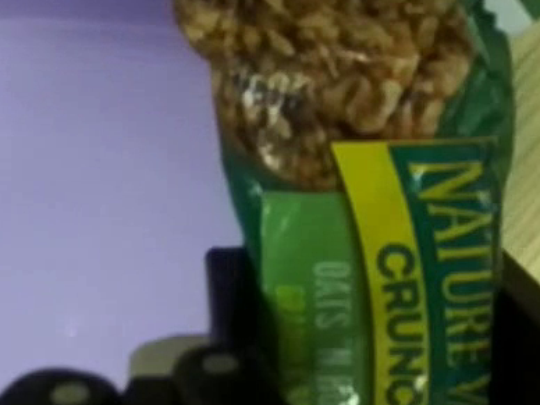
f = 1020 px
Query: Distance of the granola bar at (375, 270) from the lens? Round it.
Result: ~15 cm.
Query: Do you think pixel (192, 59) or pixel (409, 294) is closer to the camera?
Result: Pixel (409, 294).
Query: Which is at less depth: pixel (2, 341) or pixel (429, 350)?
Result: Pixel (429, 350).
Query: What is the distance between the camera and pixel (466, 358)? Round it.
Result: ~15 cm.
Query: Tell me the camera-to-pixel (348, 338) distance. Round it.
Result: ~15 cm.
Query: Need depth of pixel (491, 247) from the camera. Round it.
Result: ~15 cm.
